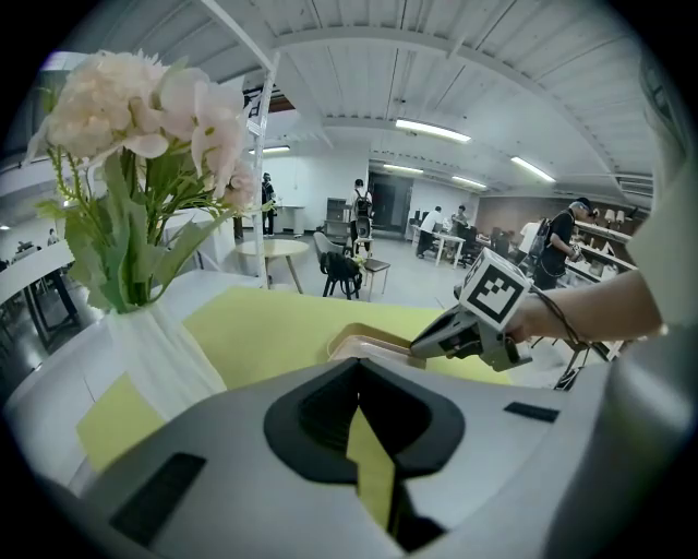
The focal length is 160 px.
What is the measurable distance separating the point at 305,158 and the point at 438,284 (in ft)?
14.274

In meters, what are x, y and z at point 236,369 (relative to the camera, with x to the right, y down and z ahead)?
(-0.218, 0.170, 0.252)

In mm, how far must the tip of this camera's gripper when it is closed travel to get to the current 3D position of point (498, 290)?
172

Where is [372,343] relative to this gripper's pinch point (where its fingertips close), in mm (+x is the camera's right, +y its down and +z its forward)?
(36, 80, 222)

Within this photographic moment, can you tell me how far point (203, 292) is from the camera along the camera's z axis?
72.0cm

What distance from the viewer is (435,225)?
381.8 centimetres

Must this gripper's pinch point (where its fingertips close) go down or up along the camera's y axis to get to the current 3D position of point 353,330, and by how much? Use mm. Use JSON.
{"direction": "down", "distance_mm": 55}

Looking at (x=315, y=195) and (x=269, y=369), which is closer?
(x=269, y=369)

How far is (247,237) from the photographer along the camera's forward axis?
3542mm

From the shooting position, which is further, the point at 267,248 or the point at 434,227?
the point at 434,227

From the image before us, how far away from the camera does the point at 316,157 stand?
3656 mm

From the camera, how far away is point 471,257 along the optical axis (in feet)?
13.490

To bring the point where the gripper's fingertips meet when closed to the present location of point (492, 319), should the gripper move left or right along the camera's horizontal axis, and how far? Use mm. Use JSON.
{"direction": "right", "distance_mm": 157}

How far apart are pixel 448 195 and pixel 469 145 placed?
2434 millimetres

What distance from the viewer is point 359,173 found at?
3768 mm

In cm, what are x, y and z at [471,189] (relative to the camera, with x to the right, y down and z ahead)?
(415.9, -313.8, 454.1)

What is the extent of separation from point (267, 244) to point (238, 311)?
3.549ft

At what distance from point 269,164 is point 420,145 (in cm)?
389.4

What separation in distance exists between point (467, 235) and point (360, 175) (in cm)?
335.0

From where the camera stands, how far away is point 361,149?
353.9 cm

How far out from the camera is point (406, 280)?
2710mm

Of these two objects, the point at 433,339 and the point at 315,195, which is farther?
the point at 315,195

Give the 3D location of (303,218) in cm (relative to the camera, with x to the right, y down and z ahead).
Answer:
(-130.0, -166.6, 424.8)

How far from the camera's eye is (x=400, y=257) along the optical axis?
12.765 ft

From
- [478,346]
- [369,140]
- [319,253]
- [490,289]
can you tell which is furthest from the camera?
[369,140]

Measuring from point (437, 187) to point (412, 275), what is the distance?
3769mm

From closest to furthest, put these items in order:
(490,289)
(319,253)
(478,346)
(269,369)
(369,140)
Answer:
(490,289)
(478,346)
(269,369)
(319,253)
(369,140)
